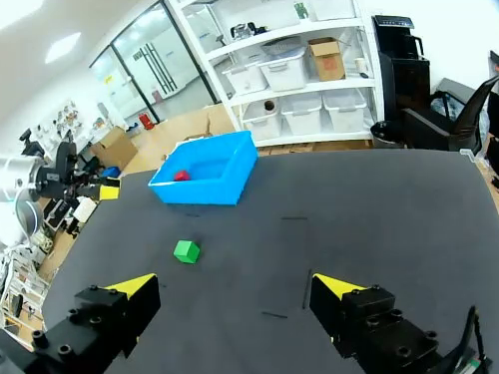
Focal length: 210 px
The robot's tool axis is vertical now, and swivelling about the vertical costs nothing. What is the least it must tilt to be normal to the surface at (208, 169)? About 3°
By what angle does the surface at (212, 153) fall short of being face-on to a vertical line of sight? About 84°
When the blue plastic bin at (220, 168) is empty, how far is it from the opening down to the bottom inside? About 2.7 in
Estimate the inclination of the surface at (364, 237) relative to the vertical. About 90°
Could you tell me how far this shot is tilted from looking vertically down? About 51°
